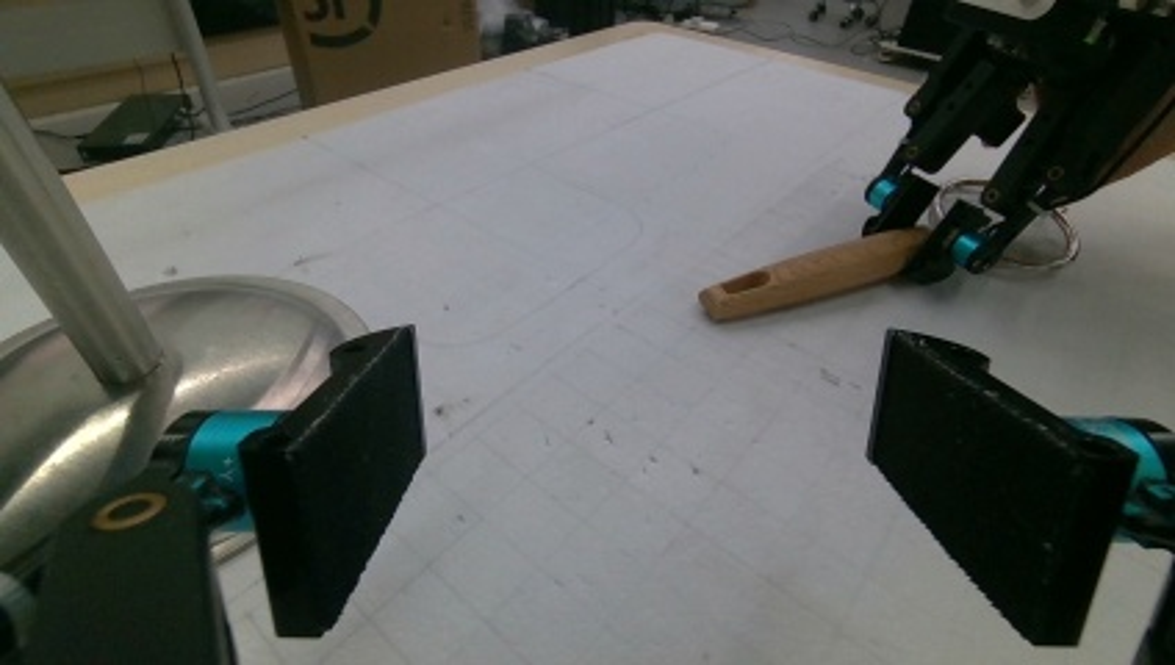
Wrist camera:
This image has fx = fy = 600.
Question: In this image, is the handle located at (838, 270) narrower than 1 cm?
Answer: nope

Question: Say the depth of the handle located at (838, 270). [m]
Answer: 0.266 m, roughly.

